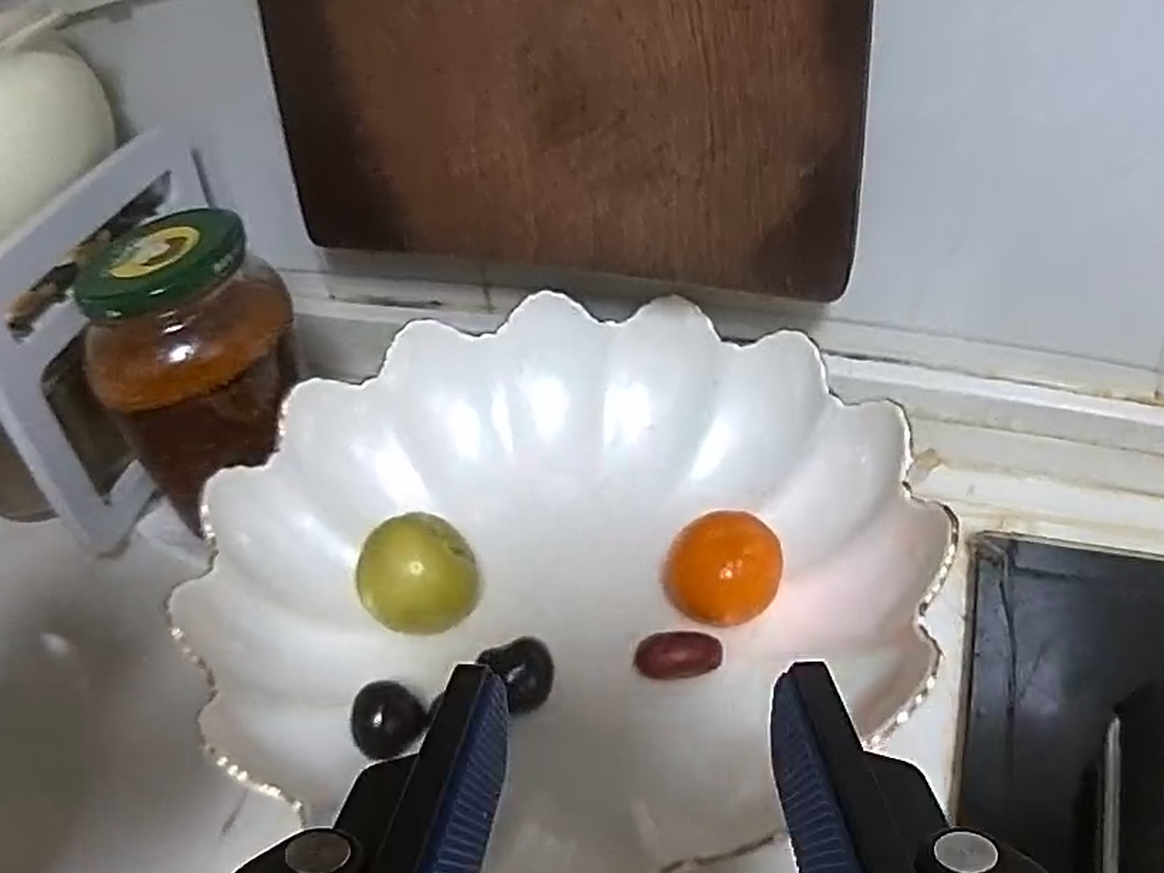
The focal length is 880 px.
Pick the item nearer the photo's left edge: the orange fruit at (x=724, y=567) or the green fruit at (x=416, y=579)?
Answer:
the green fruit
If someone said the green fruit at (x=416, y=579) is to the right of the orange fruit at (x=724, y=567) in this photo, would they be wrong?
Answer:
yes
